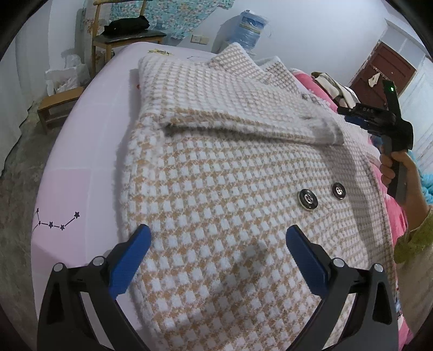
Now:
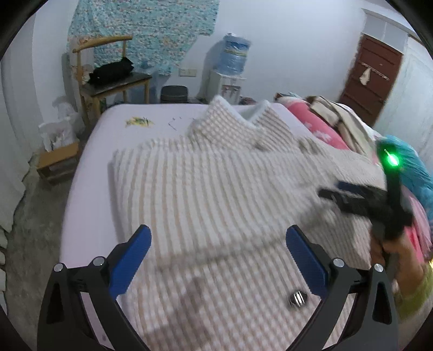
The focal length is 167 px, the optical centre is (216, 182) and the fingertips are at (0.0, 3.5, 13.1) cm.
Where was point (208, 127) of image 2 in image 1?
[225, 60]
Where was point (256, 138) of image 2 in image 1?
[265, 79]
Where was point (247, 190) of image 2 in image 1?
[258, 102]
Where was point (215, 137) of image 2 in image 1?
[230, 68]
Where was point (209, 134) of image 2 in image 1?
[225, 65]
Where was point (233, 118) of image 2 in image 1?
[246, 61]
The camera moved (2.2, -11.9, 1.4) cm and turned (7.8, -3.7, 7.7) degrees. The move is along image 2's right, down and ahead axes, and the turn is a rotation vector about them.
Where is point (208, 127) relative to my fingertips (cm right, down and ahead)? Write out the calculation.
In image 1: (225, 60)
Lens distortion: too large to triangulate
Depth by eye ≈ 30.5 cm
Right of the camera ≈ -1.5 cm
Down from the camera ≈ -10.5 cm
Offset = (right, down, depth) - fingertips = (-1.5, -10.5, 30.5) - (0.0, 3.5, 13.1) = (-1.5, -14.0, 17.4) cm
Between the fingers? no
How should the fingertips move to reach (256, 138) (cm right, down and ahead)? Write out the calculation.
In image 1: (265, 79)
Lens distortion: too large to triangulate
Depth by eye ≈ 32.9 cm
Right of the camera ≈ 8.3 cm
Down from the camera ≈ -9.0 cm
Offset = (right, down, depth) - fingertips = (8.3, -9.0, 32.9) - (0.0, 3.5, 13.1) = (8.3, -12.5, 19.8) cm
Between the fingers? no
